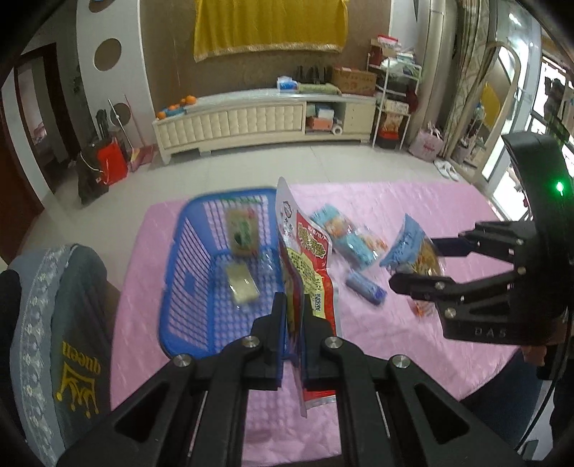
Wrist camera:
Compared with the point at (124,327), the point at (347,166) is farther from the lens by 113 centimeters.
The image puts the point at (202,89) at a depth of 138 centimeters.
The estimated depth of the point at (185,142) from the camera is 139 centimeters.
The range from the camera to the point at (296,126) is 150 centimeters.
